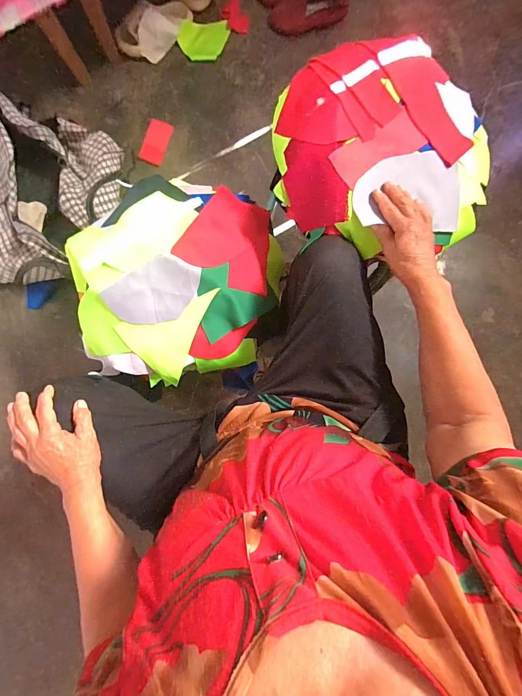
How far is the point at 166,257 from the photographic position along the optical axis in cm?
56.1

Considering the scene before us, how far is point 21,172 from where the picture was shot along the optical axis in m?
0.886

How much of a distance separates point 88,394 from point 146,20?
1.066 metres

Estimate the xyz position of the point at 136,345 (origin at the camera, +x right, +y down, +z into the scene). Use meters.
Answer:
(-0.223, -0.004, 0.585)

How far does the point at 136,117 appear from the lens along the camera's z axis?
95.6cm

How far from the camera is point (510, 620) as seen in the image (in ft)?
0.519

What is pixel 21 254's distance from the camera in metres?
0.850

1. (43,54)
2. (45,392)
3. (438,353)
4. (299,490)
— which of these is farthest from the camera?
(43,54)

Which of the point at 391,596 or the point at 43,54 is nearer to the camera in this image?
the point at 391,596

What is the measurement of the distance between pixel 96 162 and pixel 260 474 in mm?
934

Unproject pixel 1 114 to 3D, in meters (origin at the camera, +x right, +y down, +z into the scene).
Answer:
(-0.644, -0.579, 0.810)

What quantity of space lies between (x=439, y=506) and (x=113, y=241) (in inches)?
22.87

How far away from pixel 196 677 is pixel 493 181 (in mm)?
1347

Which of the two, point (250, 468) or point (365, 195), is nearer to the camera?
point (250, 468)

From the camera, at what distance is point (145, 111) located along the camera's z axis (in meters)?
0.959

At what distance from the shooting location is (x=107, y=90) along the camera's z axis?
935 mm

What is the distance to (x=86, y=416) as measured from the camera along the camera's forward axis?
0.472 metres

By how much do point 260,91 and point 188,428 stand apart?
3.314ft

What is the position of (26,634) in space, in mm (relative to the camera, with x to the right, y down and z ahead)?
(-625, 764, 872)

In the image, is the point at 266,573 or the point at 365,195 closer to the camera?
the point at 266,573

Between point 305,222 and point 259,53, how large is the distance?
2.660ft

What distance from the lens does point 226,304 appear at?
0.577 meters

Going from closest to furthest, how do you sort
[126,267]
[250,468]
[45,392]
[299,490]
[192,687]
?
[192,687]
[299,490]
[250,468]
[45,392]
[126,267]
